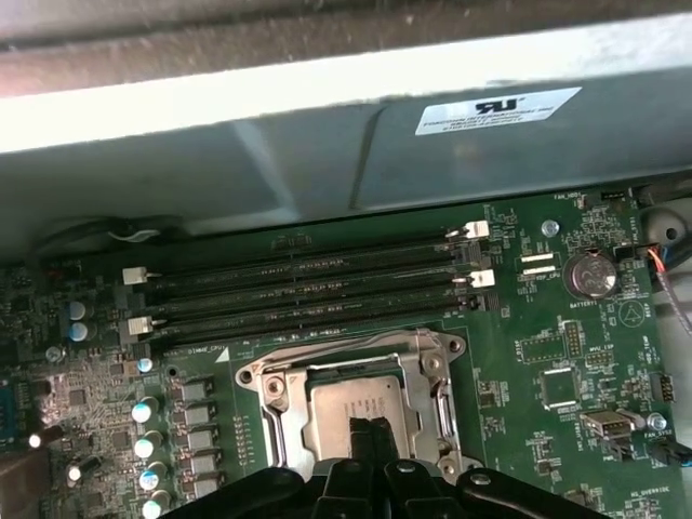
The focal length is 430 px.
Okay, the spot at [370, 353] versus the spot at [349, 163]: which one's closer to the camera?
the spot at [349, 163]
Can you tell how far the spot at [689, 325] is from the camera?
17 cm
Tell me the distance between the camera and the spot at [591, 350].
19 cm
